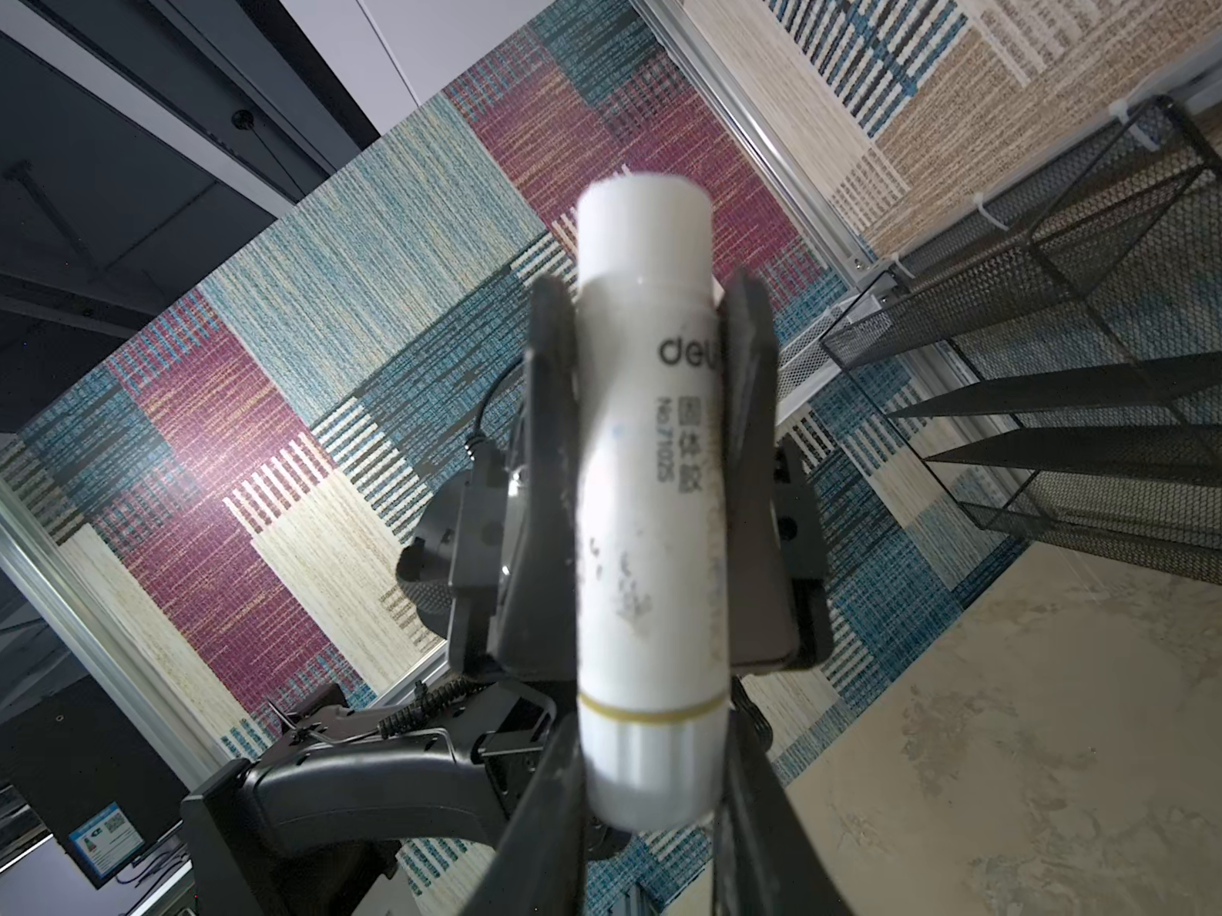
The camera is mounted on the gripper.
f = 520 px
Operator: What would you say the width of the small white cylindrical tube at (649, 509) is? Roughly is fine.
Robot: My estimate is 0.02 metres.
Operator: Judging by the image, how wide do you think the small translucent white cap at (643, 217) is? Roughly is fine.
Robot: Somewhere near 0.02 metres.
